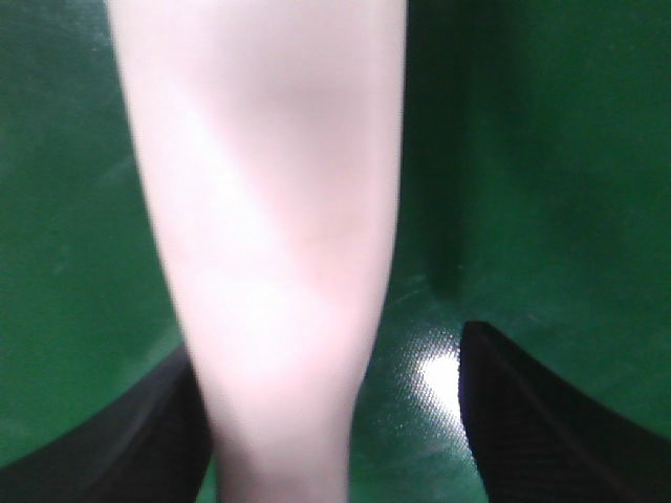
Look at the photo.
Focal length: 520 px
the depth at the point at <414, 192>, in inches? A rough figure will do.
5 in
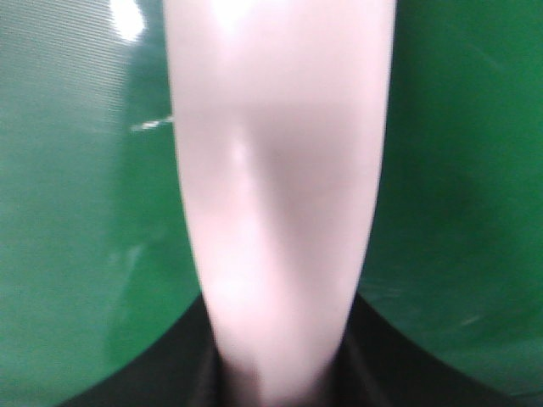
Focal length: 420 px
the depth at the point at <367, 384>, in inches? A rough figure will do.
3 in
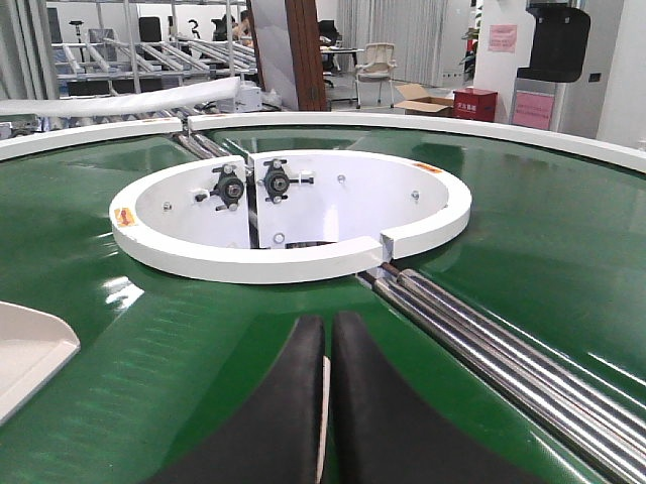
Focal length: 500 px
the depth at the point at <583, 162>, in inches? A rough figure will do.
49 in
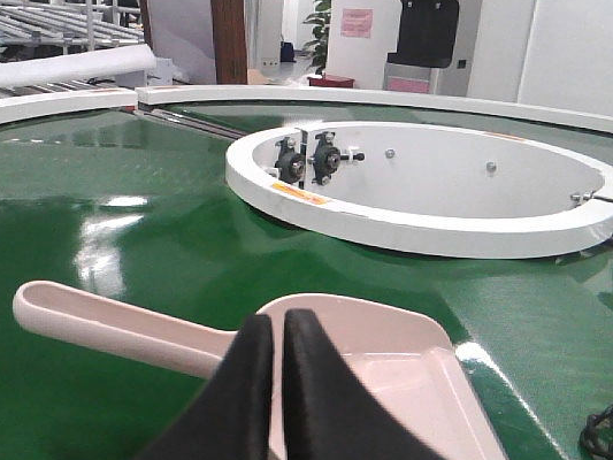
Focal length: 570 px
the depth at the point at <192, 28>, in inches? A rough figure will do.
79 in
